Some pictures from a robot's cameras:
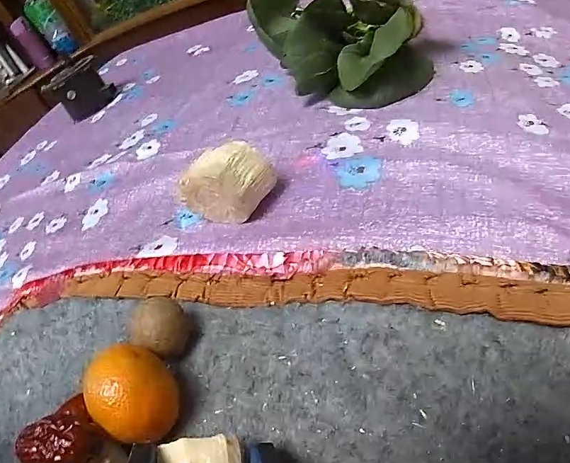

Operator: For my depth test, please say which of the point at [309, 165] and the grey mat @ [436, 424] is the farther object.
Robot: The point at [309, 165]
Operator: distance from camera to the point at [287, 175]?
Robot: 0.228 meters
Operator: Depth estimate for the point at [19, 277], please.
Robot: 0.249 meters
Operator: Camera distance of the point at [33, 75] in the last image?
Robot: 1.350 meters
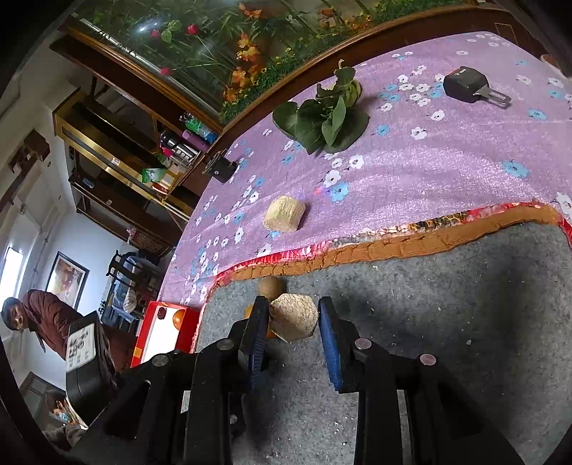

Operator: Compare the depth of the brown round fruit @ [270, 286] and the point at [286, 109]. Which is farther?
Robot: The point at [286, 109]
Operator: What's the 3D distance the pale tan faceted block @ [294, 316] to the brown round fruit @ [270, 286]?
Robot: 0.083 meters
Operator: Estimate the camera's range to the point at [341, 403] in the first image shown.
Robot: 0.122 meters
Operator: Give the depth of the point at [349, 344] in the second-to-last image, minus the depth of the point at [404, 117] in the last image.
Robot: -0.067 meters
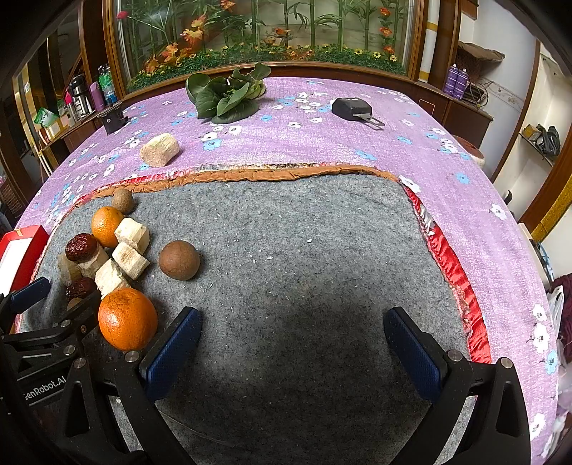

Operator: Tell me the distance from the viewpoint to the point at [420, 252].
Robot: 0.130 meters
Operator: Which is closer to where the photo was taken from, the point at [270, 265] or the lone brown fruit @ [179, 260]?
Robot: The lone brown fruit @ [179, 260]
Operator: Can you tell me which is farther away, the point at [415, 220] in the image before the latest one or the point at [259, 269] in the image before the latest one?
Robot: The point at [259, 269] in the image before the latest one
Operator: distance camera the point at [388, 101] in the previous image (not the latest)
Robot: 0.236 meters
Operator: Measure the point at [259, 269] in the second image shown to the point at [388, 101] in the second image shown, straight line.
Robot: 0.283 meters
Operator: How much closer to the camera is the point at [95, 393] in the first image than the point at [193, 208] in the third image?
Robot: 0.041 meters
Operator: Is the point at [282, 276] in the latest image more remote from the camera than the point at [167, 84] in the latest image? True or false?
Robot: False
